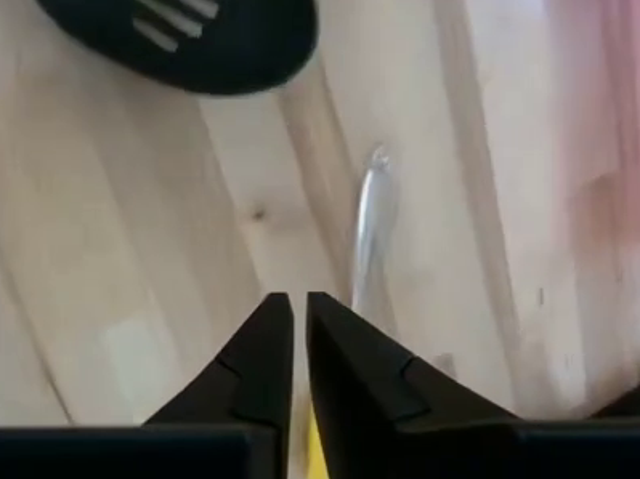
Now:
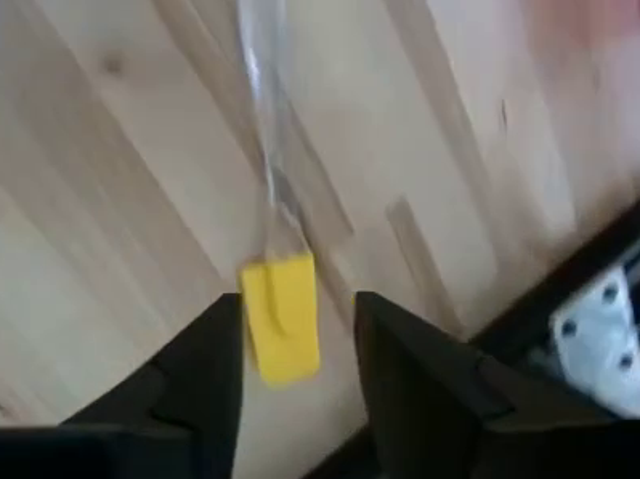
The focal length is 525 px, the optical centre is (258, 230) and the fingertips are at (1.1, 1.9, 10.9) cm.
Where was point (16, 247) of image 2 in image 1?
[147, 339]
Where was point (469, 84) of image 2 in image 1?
[518, 272]
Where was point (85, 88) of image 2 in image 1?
[234, 228]
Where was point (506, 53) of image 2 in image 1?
[550, 252]
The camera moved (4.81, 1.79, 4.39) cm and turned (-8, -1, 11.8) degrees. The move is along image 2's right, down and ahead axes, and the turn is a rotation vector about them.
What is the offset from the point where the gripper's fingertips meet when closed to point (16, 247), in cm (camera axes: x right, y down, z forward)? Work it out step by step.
Match in image 1: (147, 339)
Lens distortion: small
Corrected for the turn = (147, 339) rotated by (8, 1, -11.8) degrees = (175, 283)
Parallax in x = 175 - 16 = 159 px
Pixels from centre = 175 - 258 = -83 px
Depth = (focal length * move right - pixels from centre * move ahead) / parallax = (525 * 4.81 - (-83) * 4.39) / 159 = (2525.25 - (-364.37)) / 159 = 2889.62 / 159 = 18.2 cm
Right of the camera = (x - centre x) * depth / focal length = (16 - 258) * 18.2 / 525 = -8.4 cm
Down from the camera = (y - centre y) * depth / focal length = (247 - 230) * 18.2 / 525 = 0.6 cm
From the fingertips = (right, down, depth) - fingertips = (-8.4, 0.6, 18.2) - (1.1, 1.9, 10.9) = (-9.5, -1.3, 7.3) cm
Is that point where the fingertips would close? no
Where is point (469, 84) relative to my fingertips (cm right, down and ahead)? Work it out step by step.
Match in image 1: (518, 272)
Lens distortion: small
Corrected for the turn = (518, 272) rotated by (8, 1, -11.8) degrees = (527, 143)
Parallax in y = 143 - 84 = 59 px
Pixels from centre = 143 - 230 = -87 px
Depth = (focal length * move down - pixels from centre * move ahead) / parallax = (525 * 1.79 - (-87) * 4.39) / 59 = (939.75 - (-381.93)) / 59 = 1321.68 / 59 = 22.4 cm
Right of the camera = (x - centre x) * depth / focal length = (469 - 258) * 22.4 / 525 = 9.0 cm
Down from the camera = (y - centre y) * depth / focal length = (84 - 230) * 22.4 / 525 = -6.2 cm
From the fingertips = (right, down, depth) - fingertips = (9.0, -6.2, 22.4) - (1.1, 1.9, 10.9) = (7.9, -8.1, 11.5) cm
Is that point where the fingertips would close? no
